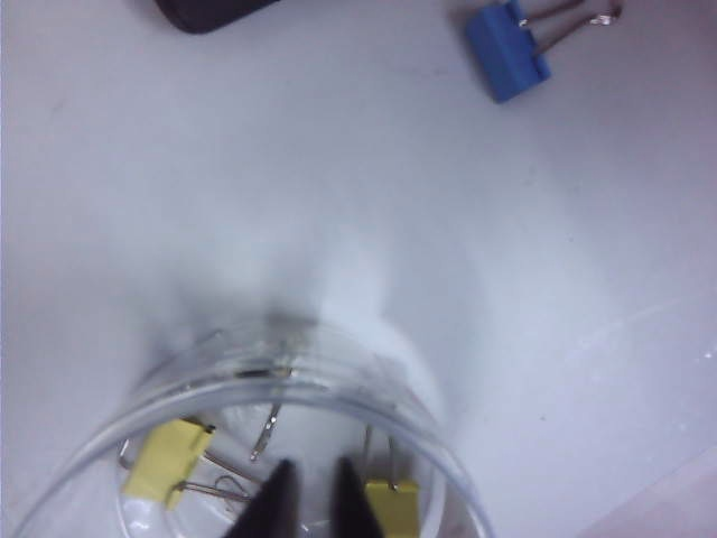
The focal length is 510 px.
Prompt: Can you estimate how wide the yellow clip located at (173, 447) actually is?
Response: roughly 1.6 centimetres

